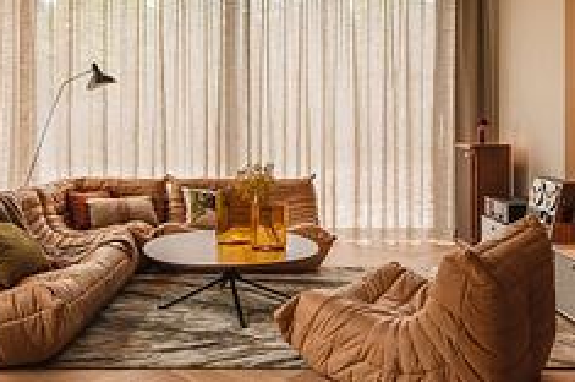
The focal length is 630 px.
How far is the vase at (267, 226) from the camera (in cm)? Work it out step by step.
Endpoints: (269, 201), (269, 252)
Actual size ≈ 29.3 cm
Apparent size = 252 - 201 = 51 px
Depth = focal length * actual size / apparent size = 630 * 29.3 / 51 = 361.9 cm
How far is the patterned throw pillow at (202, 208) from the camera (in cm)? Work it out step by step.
Endpoints: (199, 187), (199, 228)
Actual size ≈ 31.6 cm
Apparent size = 228 - 187 = 41 px
Depth = focal length * actual size / apparent size = 630 * 31.6 / 41 = 485.6 cm
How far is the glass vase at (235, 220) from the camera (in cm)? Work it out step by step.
Endpoints: (233, 191), (232, 244)
Actual size ≈ 31.9 cm
Apparent size = sqrt((233 - 232)^2 + (244 - 191)^2) = 53 px
Depth = focal length * actual size / apparent size = 630 * 31.9 / 53 = 379.2 cm
